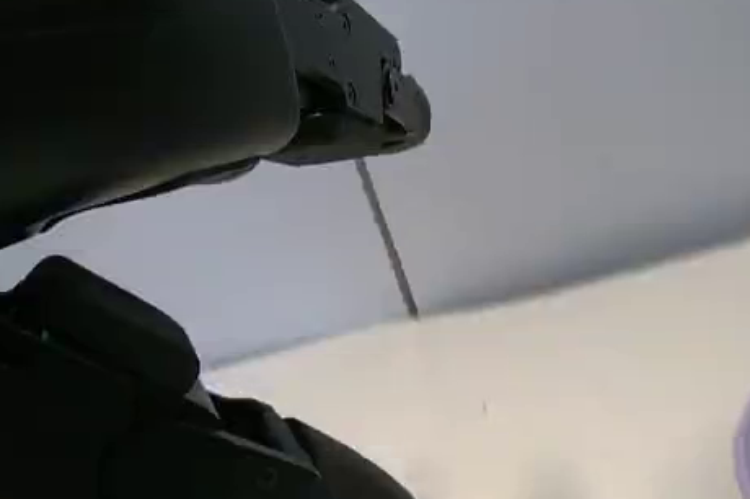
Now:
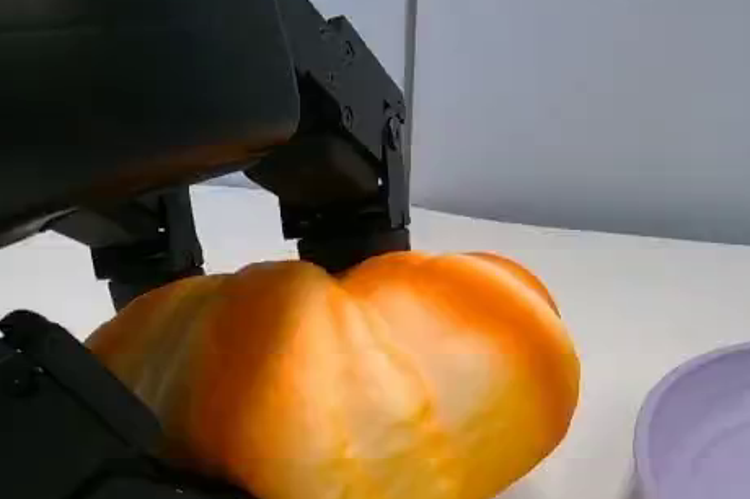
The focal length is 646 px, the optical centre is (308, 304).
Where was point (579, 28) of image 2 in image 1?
[507, 138]
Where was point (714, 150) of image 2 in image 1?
[660, 190]
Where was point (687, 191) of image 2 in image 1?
[652, 229]
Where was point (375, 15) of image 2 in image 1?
[334, 185]
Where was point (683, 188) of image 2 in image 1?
[648, 227]
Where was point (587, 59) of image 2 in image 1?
[524, 159]
